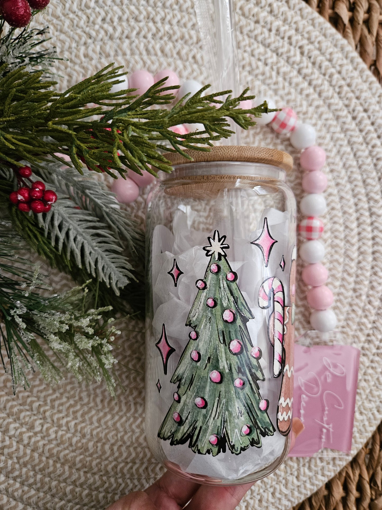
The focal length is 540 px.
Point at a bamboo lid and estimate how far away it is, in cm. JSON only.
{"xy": [235, 155], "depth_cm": 25.7}
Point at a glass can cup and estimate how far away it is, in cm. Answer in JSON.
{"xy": [221, 314], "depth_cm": 25.4}
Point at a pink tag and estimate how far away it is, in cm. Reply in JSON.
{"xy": [325, 397], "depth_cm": 33.8}
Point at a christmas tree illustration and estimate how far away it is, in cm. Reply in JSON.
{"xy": [217, 370], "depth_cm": 25.3}
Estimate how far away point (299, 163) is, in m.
0.345
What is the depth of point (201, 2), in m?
0.310
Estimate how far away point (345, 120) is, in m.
0.346
